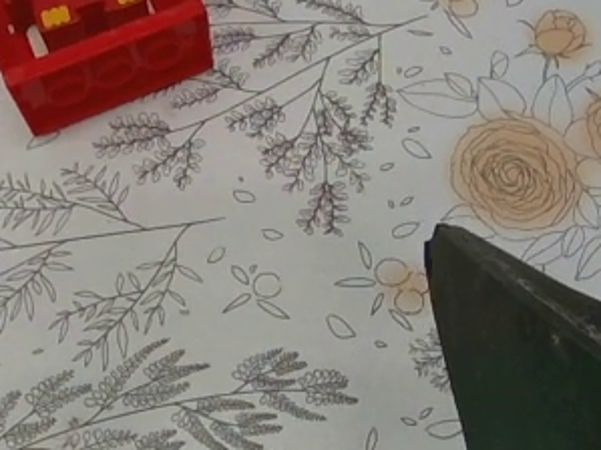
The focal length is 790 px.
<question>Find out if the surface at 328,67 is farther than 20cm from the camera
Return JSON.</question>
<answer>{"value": true}</answer>
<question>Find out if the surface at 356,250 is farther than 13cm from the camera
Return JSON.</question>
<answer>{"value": true}</answer>
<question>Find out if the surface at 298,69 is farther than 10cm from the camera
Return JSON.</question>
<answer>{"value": true}</answer>
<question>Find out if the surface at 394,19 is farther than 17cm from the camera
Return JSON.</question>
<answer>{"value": true}</answer>
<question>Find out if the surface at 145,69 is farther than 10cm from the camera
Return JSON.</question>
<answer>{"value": true}</answer>
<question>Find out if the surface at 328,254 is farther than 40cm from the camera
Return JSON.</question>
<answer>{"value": false}</answer>
